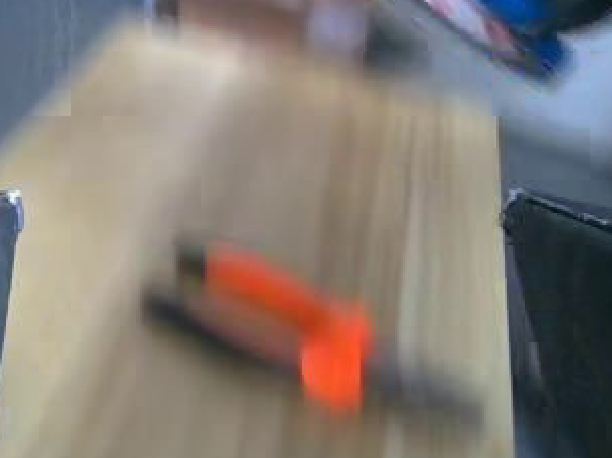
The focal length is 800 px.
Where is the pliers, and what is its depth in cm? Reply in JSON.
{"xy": [234, 300], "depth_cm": 38.4}
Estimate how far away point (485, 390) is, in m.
0.358
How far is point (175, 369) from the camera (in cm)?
34.7
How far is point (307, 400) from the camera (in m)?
0.342
